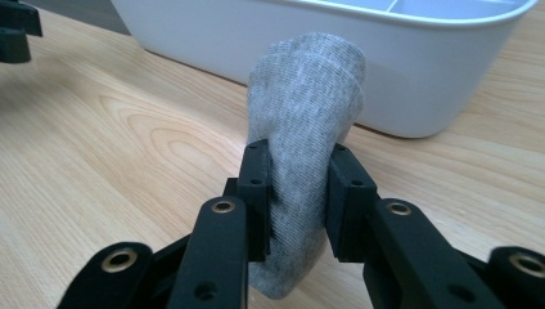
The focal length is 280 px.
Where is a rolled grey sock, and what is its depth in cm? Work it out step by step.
Pixel: (301, 129)
Endpoints: (292, 288), (309, 34)
Size in the image = sqrt((309 - 292)**2 + (288 - 34)**2) = 255 px
Real size ~ 7.9 cm
Depth = focal length * real size / size in the image = 280 * 7.9 / 255 = 8.7 cm
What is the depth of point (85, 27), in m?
0.328
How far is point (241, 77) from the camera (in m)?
0.216
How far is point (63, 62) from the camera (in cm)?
28.6
